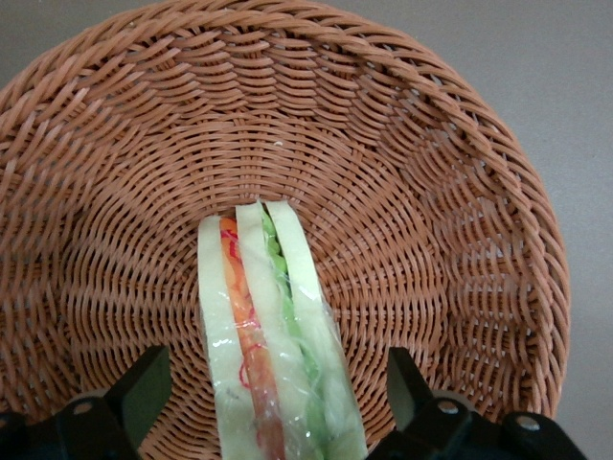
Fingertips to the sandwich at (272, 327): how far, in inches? 0.9 in
